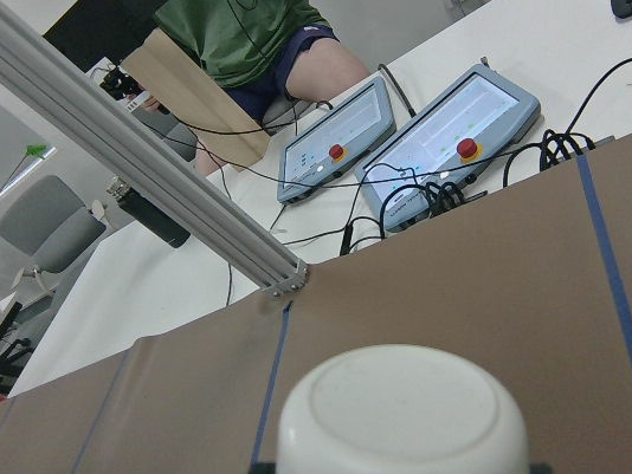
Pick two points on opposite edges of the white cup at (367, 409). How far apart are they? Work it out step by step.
True span ≈ 6.4 cm
Endpoints: (283, 409), (518, 409)
Span in pixels = 518 - 283 = 235 px
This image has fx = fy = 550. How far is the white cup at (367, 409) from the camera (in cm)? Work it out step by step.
Distance from the camera = focal length * true span / span in pixels = 550 * 6.4 / 235 = 15.0 cm
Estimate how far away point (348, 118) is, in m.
1.17
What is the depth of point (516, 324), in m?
0.48
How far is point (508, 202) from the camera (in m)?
0.59
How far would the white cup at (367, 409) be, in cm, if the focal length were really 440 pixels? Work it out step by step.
Distance from the camera = focal length * true span / span in pixels = 440 * 6.4 / 235 = 12.0 cm
